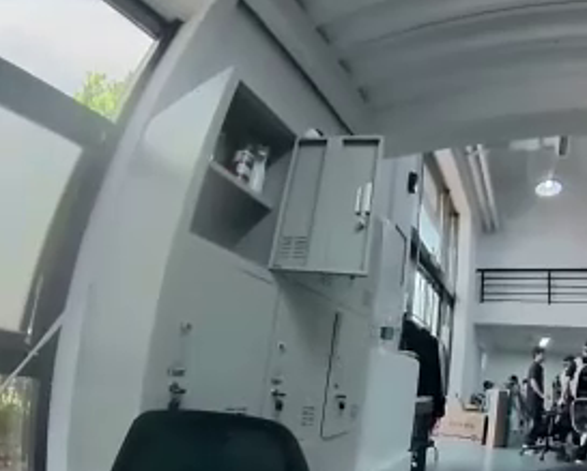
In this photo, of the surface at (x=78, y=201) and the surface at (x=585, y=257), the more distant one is the surface at (x=585, y=257).
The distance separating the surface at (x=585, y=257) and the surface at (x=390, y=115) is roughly 5.36 metres.
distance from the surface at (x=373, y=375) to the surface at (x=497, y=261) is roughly 5.73 metres
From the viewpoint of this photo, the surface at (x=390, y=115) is 2.29 metres away.
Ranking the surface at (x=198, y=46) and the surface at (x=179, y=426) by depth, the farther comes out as the surface at (x=198, y=46).
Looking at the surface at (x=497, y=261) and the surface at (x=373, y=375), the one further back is the surface at (x=497, y=261).
